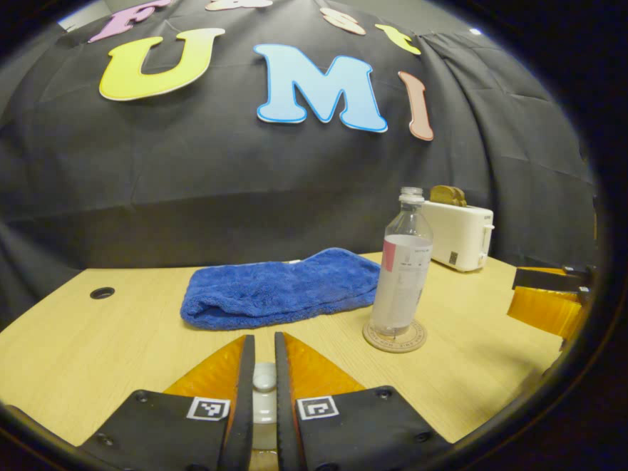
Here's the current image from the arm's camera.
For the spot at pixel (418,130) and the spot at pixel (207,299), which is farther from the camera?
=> the spot at pixel (418,130)
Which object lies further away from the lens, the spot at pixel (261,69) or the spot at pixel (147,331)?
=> the spot at pixel (261,69)
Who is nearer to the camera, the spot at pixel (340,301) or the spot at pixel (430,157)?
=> the spot at pixel (340,301)
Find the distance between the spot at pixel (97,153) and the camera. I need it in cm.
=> 32.5cm
